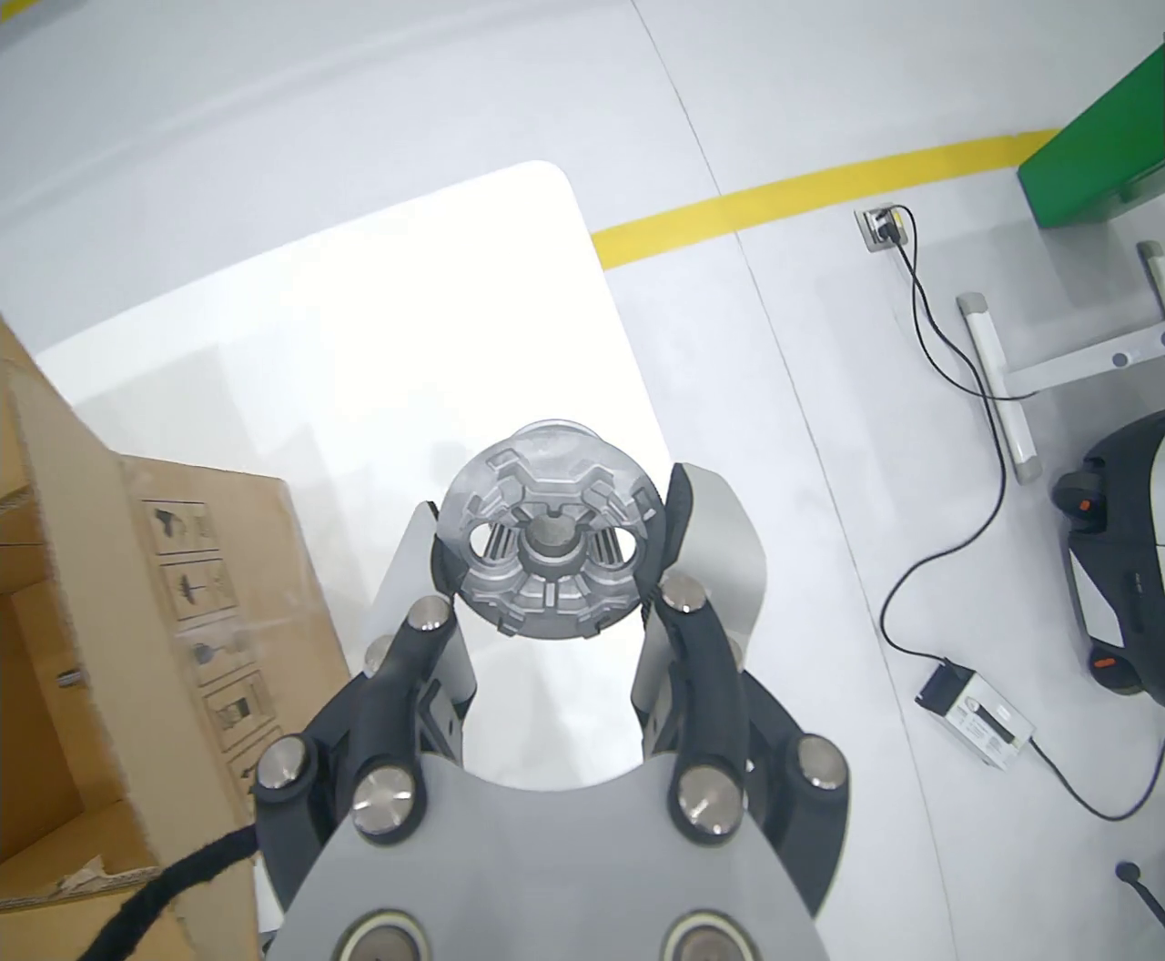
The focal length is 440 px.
How long is the power brick? Answer: 25.0 cm.
Which is farther out, the round grey cast-metal hub or the power brick? Answer: The power brick.
Now find how far the round grey cast-metal hub near (552, 547) is from the power brick near (979, 714). Answer: 127.9 cm.
